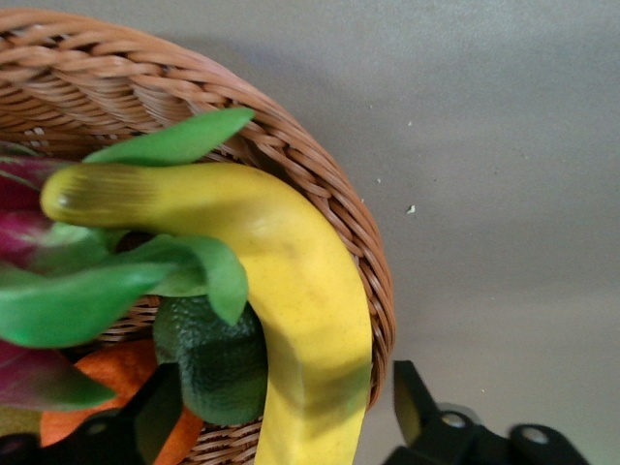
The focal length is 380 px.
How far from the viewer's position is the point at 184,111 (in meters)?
0.131

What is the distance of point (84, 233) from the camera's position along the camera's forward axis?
10.5 cm

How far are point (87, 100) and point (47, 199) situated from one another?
0.069 metres

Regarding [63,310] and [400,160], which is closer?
[63,310]

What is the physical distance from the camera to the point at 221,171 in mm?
106

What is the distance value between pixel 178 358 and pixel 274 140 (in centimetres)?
10.0

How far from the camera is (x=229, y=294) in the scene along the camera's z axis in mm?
94

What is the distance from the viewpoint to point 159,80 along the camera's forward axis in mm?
113

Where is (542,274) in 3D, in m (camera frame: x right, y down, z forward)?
(0.139, 0.025, 0.225)

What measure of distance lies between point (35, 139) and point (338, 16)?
145 millimetres

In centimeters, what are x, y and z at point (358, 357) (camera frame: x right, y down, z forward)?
(1.6, 4.3, 13.1)

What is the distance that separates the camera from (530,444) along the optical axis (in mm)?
93

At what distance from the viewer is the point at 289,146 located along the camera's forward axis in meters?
0.124

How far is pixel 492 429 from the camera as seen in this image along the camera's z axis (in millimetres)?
276

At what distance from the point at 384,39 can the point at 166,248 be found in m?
0.142

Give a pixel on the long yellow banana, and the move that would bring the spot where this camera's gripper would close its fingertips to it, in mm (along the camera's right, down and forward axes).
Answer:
[291, 291], offset (4, -42, -50)

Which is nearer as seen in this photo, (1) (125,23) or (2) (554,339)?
(1) (125,23)

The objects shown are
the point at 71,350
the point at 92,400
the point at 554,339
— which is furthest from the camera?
the point at 554,339
